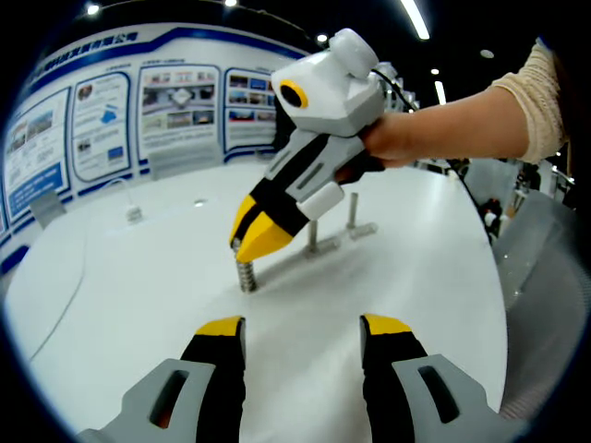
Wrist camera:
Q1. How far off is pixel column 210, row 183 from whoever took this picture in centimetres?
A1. Roughly 62.0 centimeters from the viewpoint.

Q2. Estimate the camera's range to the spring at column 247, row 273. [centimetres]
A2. Looks like 17.1 centimeters.

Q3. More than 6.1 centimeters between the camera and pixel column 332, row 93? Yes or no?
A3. yes

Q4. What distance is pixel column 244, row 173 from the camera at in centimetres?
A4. Somewhere near 74.5 centimeters.

